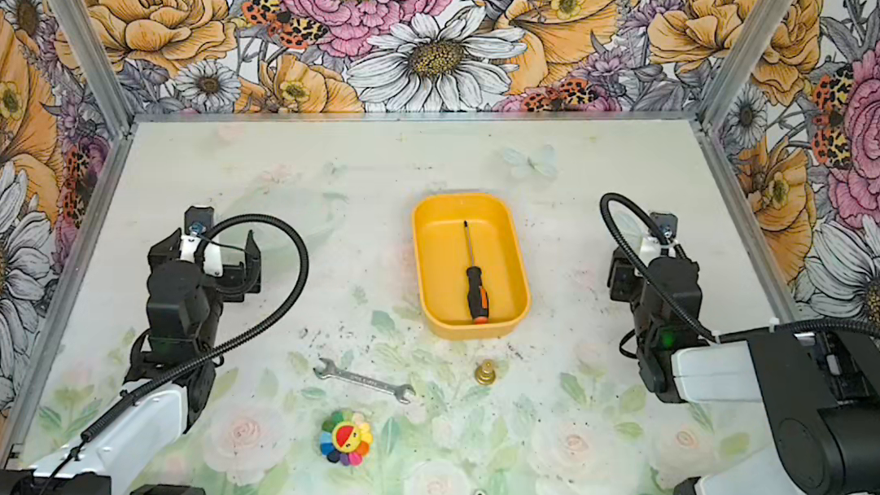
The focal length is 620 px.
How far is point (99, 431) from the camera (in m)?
0.518
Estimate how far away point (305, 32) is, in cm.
113.0
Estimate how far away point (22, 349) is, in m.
0.949
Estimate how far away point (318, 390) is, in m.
0.892
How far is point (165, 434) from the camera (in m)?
0.598
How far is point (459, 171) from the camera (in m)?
1.153
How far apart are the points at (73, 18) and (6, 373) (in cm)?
58.2
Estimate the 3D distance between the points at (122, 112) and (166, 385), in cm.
78.7
